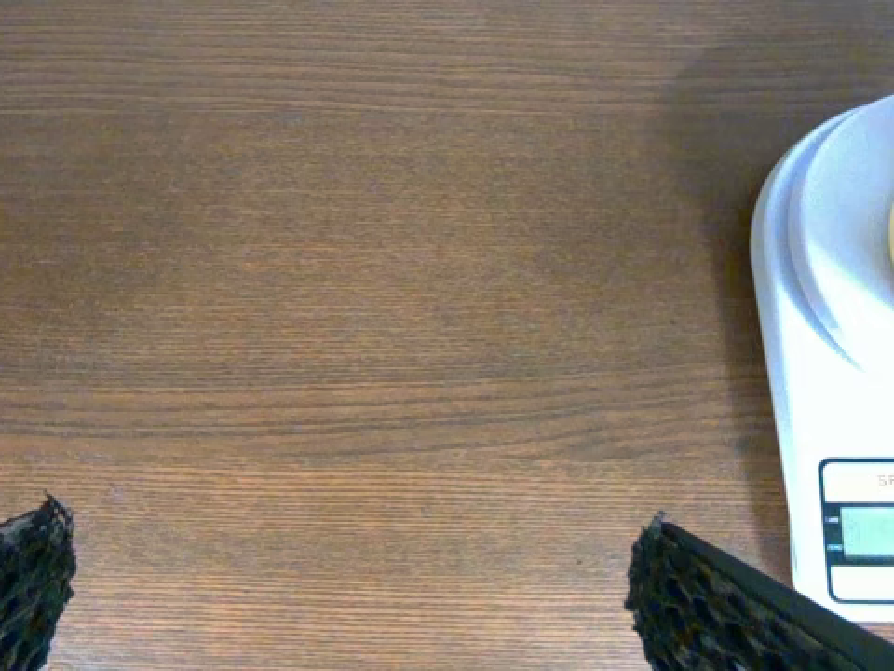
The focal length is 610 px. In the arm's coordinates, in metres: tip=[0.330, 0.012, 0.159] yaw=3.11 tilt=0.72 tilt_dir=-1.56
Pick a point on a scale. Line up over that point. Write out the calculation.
Scale: pixel (859, 355)
Spot straight below the gripper: (372, 519)
Gap right in the picture: about 0.196 m
Gap up in the picture: about 0.066 m
Picture right, in the arm's axes = (cos(yaw), sin(yaw)) = (cos(3.11), sin(3.11)) = (-1.000, 0.032)
Picture up, in the arm's axes = (-sin(yaw), cos(yaw)) = (-0.032, -1.000)
Move = gap right * picture right + gap up * picture up = 0.196 * (-1.000, 0.032) + 0.066 * (-0.032, -1.000) = (-0.198, -0.060) m
Target = tip + move = (0.330, 0.012) + (-0.198, -0.060) = (0.132, -0.048) m
Distance to move = sqrt((-0.198)^2 + (-0.060)^2) = 0.207 m
Lined up already (within 0.02 m)? 0.207 >= 0.02, so no
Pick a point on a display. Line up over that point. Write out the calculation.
Display: pixel (885, 530)
Spot straight below the gripper: (372, 519)
Gap right in the picture: about 0.202 m
Gap up in the picture: about -0.002 m
Picture right, in the arm's axes = (cos(yaw), sin(yaw)) = (cos(3.11), sin(3.11)) = (-1.000, 0.032)
Picture up, in the arm's axes = (-sin(yaw), cos(yaw)) = (-0.032, -1.000)
Move = gap right * picture right + gap up * picture up = 0.202 * (-1.000, 0.032) + (-0.002) * (-0.032, -1.000) = (-0.202, 0.008) m
Target = tip + move = (0.330, 0.012) + (-0.202, 0.008) = (0.128, 0.020) m
Distance to move = sqrt((-0.202)^2 + 0.008^2) = 0.202 m
Lined up already (within 0.02 m)? 0.202 >= 0.02, so no
